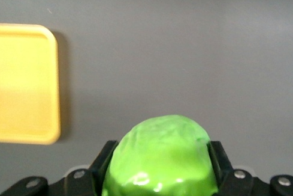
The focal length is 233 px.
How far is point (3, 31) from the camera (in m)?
0.520
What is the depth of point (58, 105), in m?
0.526
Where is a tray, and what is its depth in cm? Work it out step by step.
Pixel: (17, 83)
Endpoints: (21, 25), (21, 142)
Span in pixels = 142 - 25 = 117 px
Actual span: about 27.6 cm
Distance from the camera = focal length * actual span / span in pixels = 233 * 27.6 / 117 = 55.0 cm
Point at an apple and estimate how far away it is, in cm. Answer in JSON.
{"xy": [160, 168], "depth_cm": 11.6}
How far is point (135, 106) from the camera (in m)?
0.540
